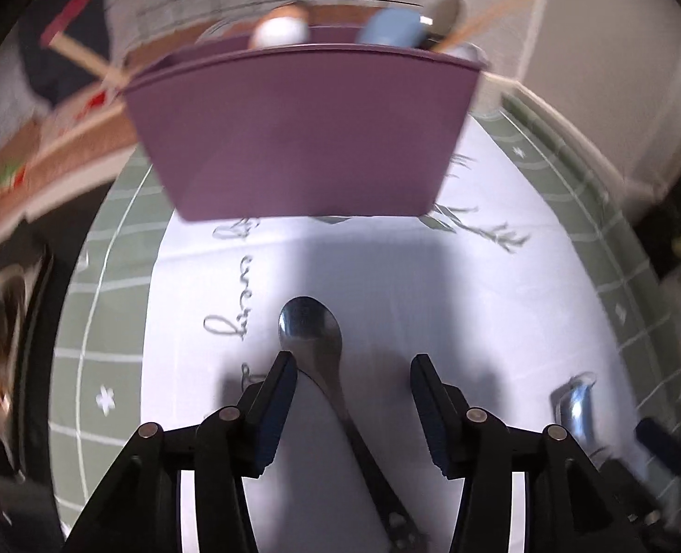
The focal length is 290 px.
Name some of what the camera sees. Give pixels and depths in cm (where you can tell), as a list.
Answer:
- steel spoon (325, 356): 12.8 cm
- stove (9, 305)
- purple utensil holder (301, 134): 12.5 cm

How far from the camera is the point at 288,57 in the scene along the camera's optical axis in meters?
0.09

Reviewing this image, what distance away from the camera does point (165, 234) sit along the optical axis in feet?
0.55

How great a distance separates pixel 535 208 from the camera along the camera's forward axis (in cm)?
18.9

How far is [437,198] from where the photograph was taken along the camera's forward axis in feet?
0.61

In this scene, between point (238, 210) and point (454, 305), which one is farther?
point (238, 210)

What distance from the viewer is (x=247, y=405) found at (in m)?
0.08

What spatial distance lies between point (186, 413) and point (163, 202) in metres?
0.16

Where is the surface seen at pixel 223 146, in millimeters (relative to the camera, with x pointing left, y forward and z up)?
(60, 127, 67)

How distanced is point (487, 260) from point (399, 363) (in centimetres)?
8.6

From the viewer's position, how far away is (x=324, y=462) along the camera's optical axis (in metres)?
0.10

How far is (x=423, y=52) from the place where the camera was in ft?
0.29

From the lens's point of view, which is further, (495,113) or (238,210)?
(495,113)

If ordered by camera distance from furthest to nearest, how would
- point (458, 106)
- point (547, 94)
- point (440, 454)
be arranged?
point (547, 94) > point (458, 106) > point (440, 454)

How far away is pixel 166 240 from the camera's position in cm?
16.4

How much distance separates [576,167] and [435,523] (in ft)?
0.98

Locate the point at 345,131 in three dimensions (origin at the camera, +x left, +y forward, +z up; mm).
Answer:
(-2, 125, 70)

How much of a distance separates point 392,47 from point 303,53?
36 millimetres
